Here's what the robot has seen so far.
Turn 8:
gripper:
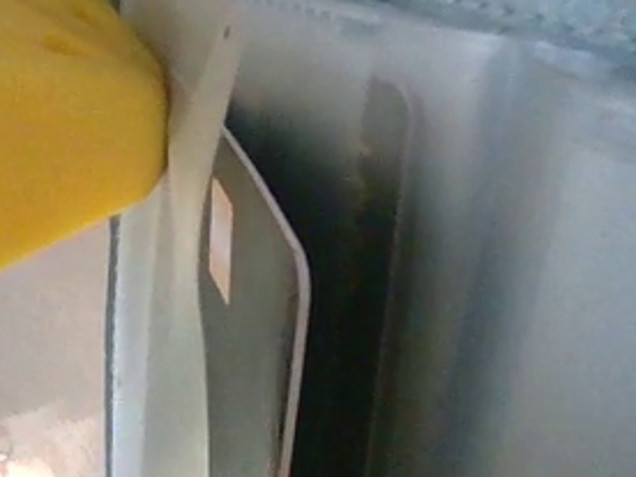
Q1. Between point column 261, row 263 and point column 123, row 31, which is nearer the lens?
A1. point column 261, row 263

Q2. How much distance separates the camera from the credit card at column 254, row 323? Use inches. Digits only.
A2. 3.7

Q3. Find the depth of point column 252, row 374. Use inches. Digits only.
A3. 3.8

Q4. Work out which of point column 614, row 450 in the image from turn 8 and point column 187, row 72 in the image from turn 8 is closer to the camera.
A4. point column 614, row 450 in the image from turn 8

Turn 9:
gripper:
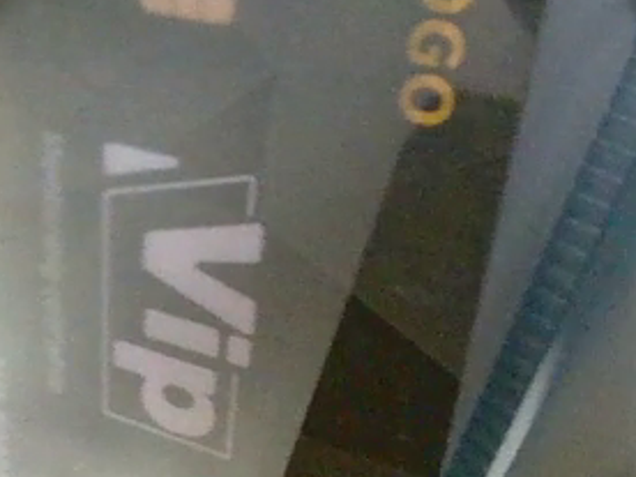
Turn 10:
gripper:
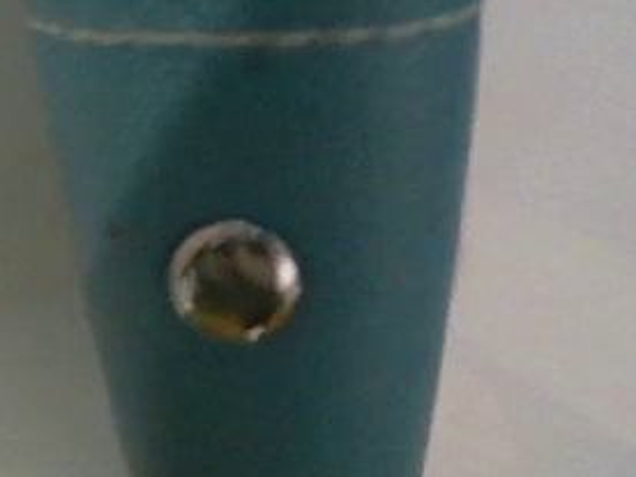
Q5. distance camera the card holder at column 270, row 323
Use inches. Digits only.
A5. 2.1

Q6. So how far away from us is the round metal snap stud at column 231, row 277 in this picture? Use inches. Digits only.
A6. 2.0

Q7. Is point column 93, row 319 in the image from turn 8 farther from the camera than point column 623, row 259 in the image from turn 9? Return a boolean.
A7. true

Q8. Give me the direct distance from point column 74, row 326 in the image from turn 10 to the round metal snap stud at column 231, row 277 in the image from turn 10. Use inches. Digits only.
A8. 3.2

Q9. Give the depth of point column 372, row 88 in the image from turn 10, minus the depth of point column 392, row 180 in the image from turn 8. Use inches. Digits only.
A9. -1.5

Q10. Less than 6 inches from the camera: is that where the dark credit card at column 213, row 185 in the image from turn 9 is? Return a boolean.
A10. true

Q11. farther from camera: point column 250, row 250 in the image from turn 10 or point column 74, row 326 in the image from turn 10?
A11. point column 74, row 326 in the image from turn 10

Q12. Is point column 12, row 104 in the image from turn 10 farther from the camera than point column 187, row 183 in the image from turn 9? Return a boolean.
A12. true

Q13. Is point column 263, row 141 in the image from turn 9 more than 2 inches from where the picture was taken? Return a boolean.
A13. true

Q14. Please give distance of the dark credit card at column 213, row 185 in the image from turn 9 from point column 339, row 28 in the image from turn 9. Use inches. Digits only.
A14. 0.7

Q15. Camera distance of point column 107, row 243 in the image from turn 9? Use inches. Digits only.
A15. 3.4

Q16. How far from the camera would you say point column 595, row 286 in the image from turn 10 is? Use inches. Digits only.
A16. 7.8

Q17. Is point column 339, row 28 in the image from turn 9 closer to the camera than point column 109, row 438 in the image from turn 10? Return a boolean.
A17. true

